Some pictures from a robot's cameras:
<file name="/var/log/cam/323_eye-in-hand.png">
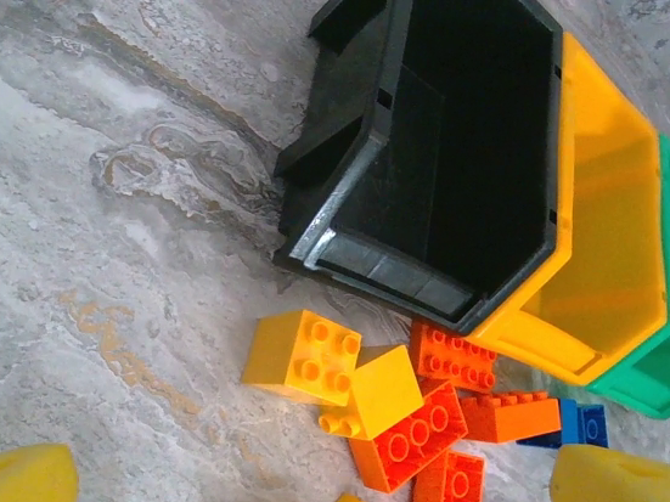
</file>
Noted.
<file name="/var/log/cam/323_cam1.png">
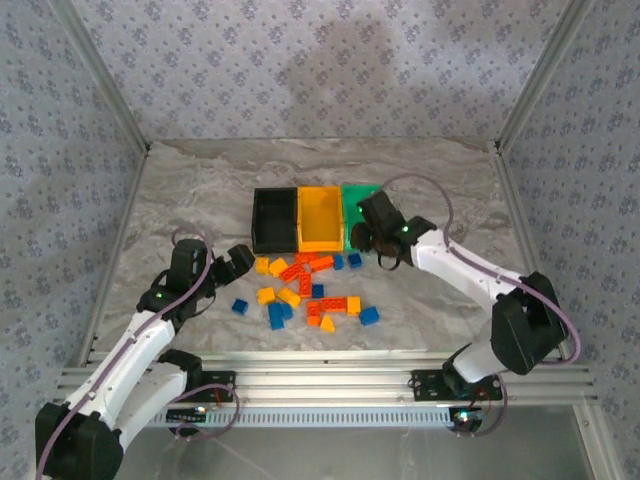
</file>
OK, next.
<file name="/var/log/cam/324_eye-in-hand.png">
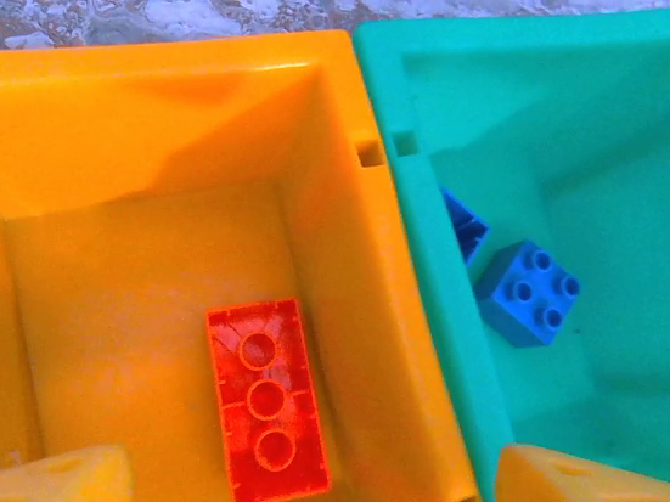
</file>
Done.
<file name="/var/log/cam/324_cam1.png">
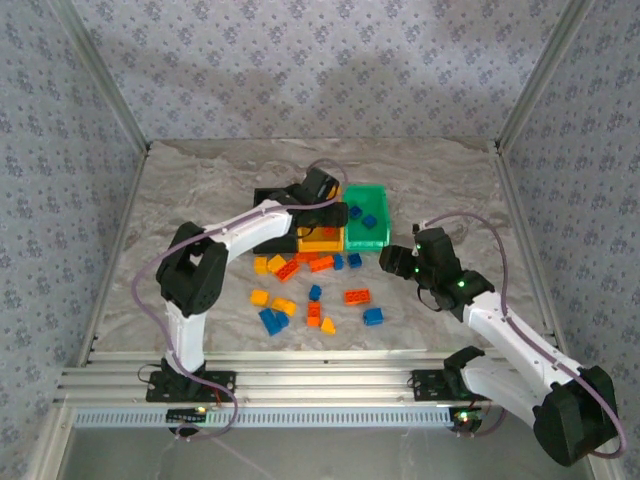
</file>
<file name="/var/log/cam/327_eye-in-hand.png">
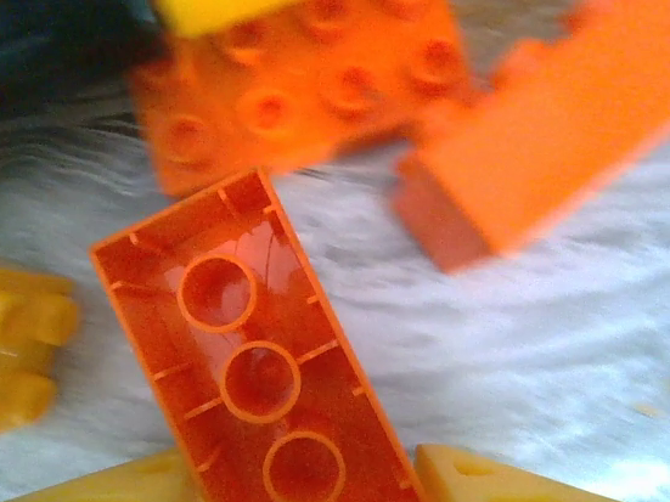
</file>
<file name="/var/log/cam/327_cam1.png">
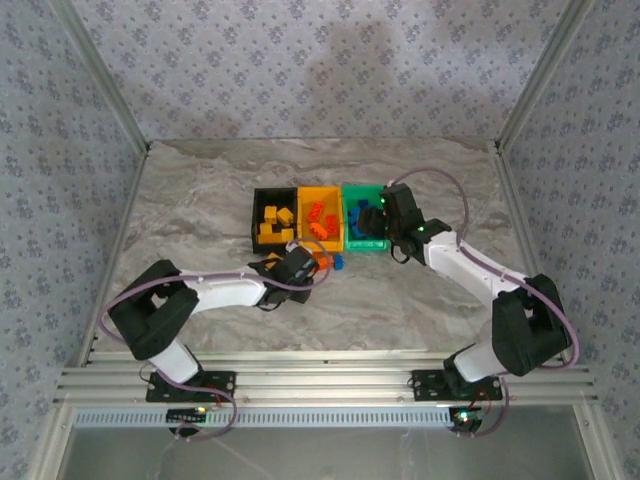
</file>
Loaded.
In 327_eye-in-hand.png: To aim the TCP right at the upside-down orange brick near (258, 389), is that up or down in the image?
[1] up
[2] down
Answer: 1
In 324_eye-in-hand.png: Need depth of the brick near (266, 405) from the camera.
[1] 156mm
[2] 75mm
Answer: 1
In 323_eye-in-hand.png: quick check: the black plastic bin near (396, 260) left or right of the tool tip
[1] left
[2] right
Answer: 2
